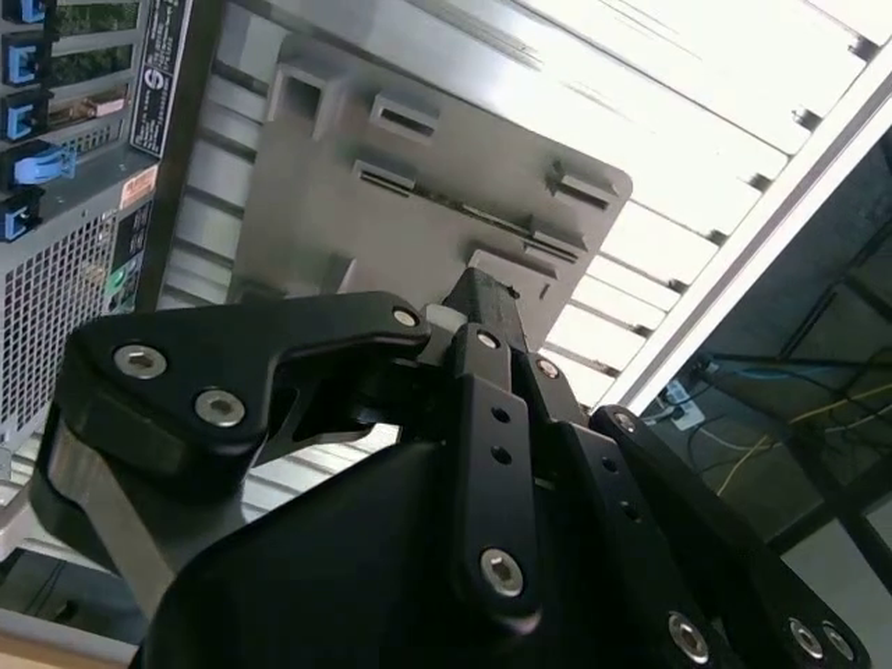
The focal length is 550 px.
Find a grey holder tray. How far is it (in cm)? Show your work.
Pixel: (392, 187)
Endpoints: (256, 165), (602, 238)
Size in the image = sqrt((602 - 256)**2 + (238 - 165)**2) = 354 px
Physical size ~ 21.8 cm
Depth = focal length * physical size / size in the image = 550 * 21.8 / 354 = 33.9 cm
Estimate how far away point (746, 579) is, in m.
0.089
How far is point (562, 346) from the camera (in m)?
0.399
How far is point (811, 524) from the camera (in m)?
1.609
